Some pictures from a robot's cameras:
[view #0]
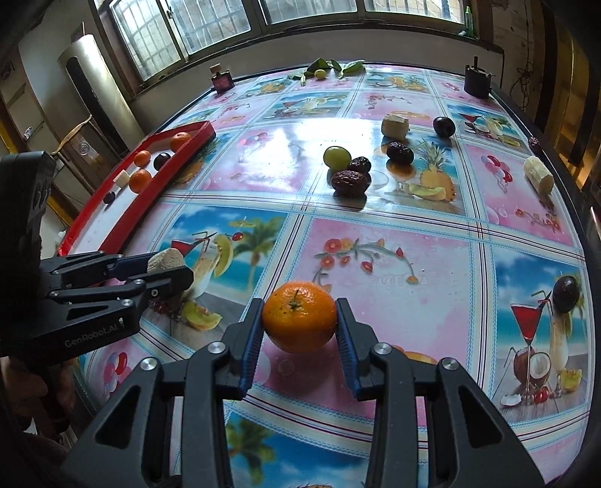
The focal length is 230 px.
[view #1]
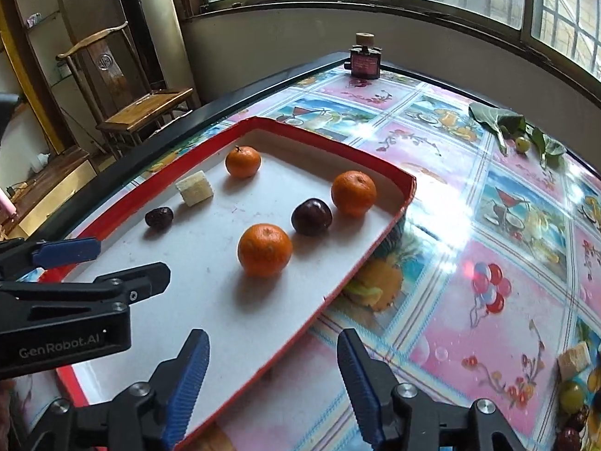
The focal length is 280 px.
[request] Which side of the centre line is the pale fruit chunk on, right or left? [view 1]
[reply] Left
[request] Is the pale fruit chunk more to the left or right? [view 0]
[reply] Right
